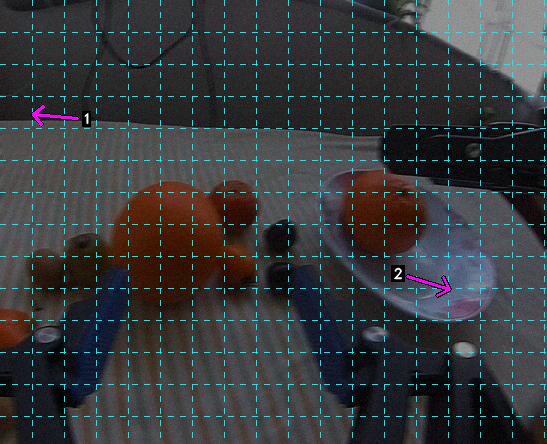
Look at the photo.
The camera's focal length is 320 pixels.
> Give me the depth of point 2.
About 9.4 in from the camera.
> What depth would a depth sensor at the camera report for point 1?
Close to 17.0 in.
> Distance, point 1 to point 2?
Close to 25.4 in.
